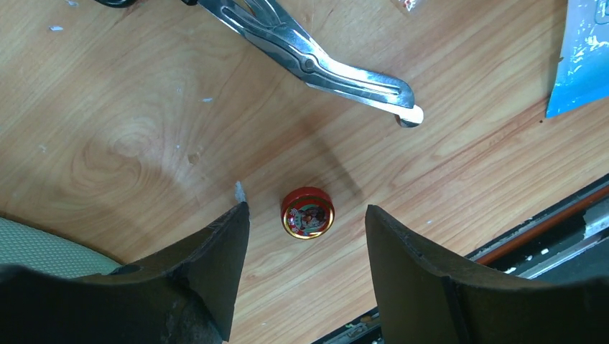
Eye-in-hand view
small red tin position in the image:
<307, 213>
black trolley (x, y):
Not in the image.
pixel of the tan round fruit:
No tan round fruit in this image.
